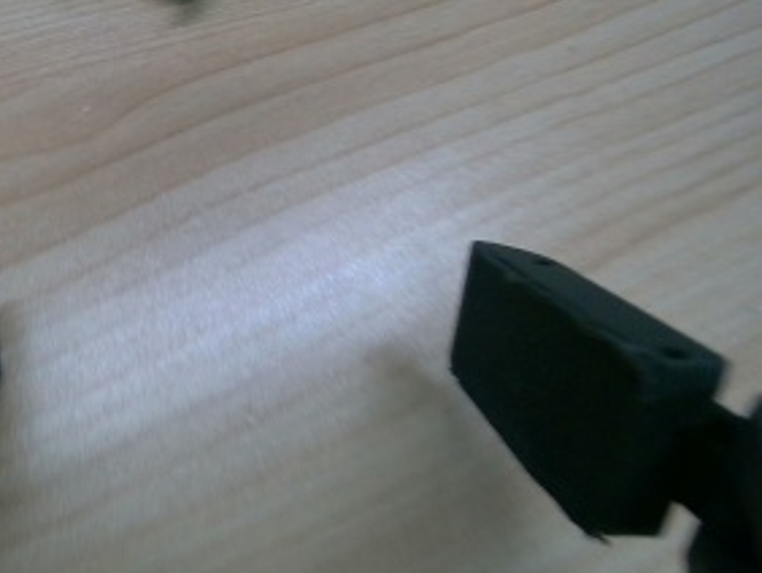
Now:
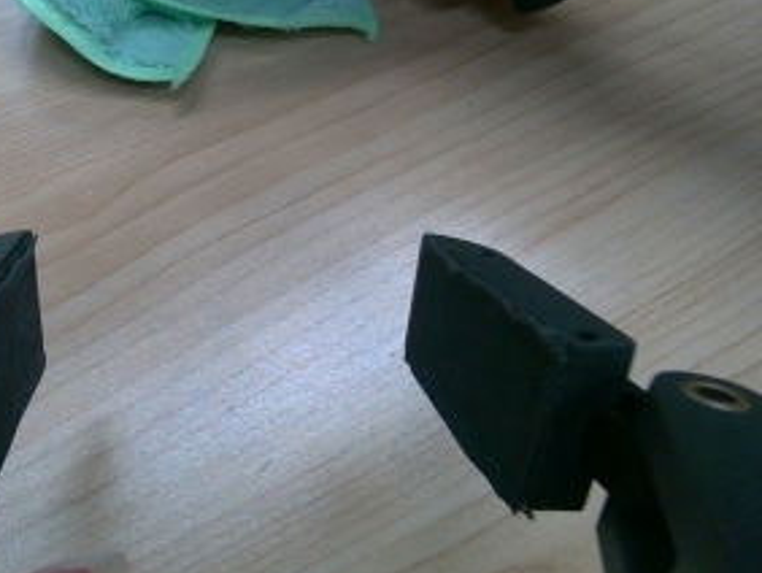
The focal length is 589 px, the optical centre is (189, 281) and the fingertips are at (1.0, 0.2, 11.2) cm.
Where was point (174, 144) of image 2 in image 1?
[201, 55]
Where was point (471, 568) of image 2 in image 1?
out of view
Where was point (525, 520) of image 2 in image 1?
[597, 543]
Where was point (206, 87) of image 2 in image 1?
out of view
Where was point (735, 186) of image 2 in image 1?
out of view
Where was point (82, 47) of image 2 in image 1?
out of view
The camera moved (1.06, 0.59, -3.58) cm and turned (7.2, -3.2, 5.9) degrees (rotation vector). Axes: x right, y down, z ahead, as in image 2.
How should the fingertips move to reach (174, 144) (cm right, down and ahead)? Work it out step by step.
Match in image 1: (201, 55)
Lens distortion: small
Corrected for the turn = (201, 55) rotated by (-7.2, 3.2, -5.9) degrees = (214, 134)
Parallax in x = 214 − 174 = 40 px
Pixels from centre = 214 − 189 = 25 px
Depth = (focal length × move right − pixels from centre × move ahead) ÷ parallax = (589 × 1.06 − 25 × (-3.58)) ÷ 40 = (624.34 − (-89.5)) ÷ 40 = 713.84 ÷ 40 = 17.8 cm
Right of the camera = (x − centre x) × depth ÷ focal length = (174 − 189) × 17.8 ÷ 589 = -0.5 cm
Down from the camera = (y − centre y) × depth ÷ focal length = (144 − 281) × 17.8 ÷ 589 = -4.1 cm
Offset = (right, down, depth) − fingertips = (-0.5, -4.1, 17.8) − (1.0, 0.2, 11.2) = (-1.5, -4.3, 6.6) cm
Between the fingers? no
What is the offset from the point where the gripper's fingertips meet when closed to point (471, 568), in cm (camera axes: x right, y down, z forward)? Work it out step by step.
Match in image 1: out of view, so can't triangulate
Estimated depth ≈ 11.5 cm
Right of the camera = (x − centre x) × depth ÷ focal length = (471 − 189) × 11.5 ÷ 589 = 5.5 cm
Down from the camera = (y − centre y) × depth ÷ focal length = (568 − 281) × 11.5 ÷ 589 = 5.6 cm
Offset = (right, down, depth) − fingertips = (5.5, 5.6, 11.5) − (1.0, 0.2, 11.2) = (4.5, 5.4, 0.3) cm
Between the fingers? no
